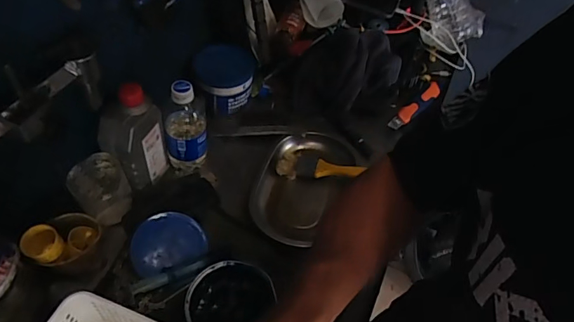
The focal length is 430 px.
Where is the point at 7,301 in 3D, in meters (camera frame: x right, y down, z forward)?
(-0.273, 0.137, 0.425)

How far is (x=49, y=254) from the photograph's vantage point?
504 mm

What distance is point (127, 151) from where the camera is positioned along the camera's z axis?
569mm

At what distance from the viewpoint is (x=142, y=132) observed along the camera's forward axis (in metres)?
0.583

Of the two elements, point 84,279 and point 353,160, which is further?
point 353,160

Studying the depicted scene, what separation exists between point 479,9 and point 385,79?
1.404 ft

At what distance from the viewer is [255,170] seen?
75.4 centimetres

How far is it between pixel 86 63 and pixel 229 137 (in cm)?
31.6

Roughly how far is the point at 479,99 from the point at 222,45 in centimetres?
49.0

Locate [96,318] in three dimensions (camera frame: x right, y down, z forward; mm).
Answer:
(-226, 188, 517)

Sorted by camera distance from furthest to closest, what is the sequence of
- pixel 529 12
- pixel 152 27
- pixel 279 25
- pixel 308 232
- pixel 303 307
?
pixel 529 12, pixel 279 25, pixel 308 232, pixel 152 27, pixel 303 307

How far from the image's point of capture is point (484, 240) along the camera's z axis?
0.283 meters

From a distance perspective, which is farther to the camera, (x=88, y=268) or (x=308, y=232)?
(x=308, y=232)

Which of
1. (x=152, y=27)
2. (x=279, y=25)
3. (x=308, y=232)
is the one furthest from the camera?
(x=279, y=25)

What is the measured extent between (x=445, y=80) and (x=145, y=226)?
2.297ft

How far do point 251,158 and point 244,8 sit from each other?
0.258 m

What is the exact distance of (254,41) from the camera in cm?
77.6

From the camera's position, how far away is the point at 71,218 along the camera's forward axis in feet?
1.774

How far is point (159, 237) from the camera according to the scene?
0.594 metres

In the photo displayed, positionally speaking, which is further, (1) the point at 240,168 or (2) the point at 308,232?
(1) the point at 240,168

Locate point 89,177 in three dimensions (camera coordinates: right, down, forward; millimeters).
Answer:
(-277, 23, 611)

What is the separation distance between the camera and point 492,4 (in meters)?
1.041

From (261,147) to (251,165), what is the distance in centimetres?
3.7
